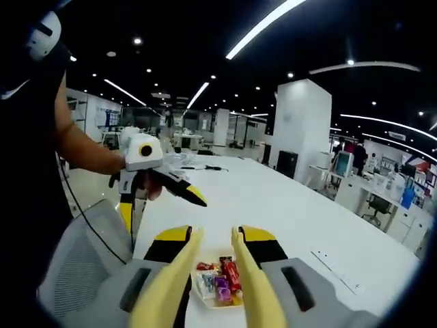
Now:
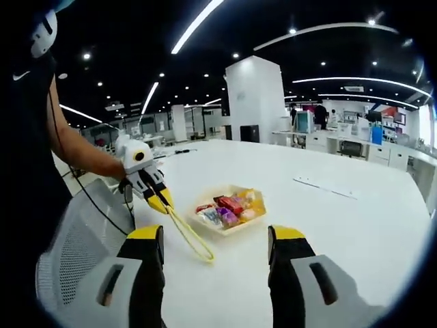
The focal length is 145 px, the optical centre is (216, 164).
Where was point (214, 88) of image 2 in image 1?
[263, 102]
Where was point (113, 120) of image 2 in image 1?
[157, 106]
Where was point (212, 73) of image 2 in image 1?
[263, 87]
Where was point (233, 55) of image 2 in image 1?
[288, 74]
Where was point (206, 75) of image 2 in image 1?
[257, 88]
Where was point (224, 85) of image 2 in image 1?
[273, 102]
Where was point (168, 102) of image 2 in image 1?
[215, 104]
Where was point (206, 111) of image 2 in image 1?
[251, 122]
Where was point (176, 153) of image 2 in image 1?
[206, 168]
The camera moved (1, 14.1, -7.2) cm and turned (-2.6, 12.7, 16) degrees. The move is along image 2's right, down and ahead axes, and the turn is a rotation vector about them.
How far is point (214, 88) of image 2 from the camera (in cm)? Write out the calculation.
Same point in image 1: (263, 102)
Lens distortion: too large to triangulate
Estimated depth ≈ 528.4 cm
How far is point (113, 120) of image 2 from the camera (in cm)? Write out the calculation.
Same point in image 1: (157, 106)
Lens distortion: too large to triangulate
Estimated depth ≈ 539.3 cm
